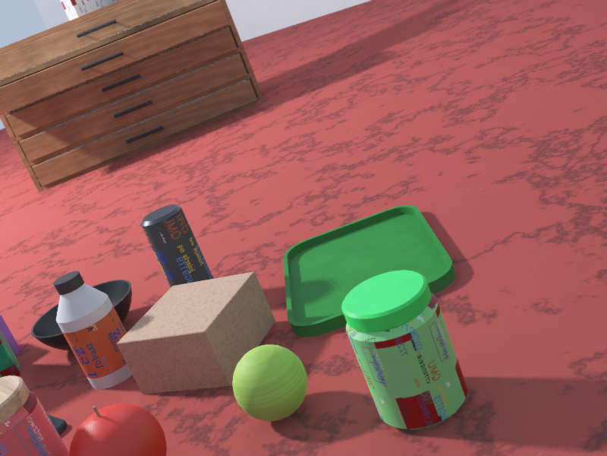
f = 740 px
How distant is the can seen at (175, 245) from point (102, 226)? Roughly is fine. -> 698 millimetres.
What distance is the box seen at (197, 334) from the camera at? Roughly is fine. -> 713 millimetres.
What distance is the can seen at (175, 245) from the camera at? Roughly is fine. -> 888 millimetres.
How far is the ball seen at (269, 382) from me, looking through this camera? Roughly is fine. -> 611 millimetres.
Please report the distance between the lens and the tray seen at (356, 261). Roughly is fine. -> 889 millimetres.
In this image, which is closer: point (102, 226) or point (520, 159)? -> Point (520, 159).
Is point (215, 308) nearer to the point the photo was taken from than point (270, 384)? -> No.
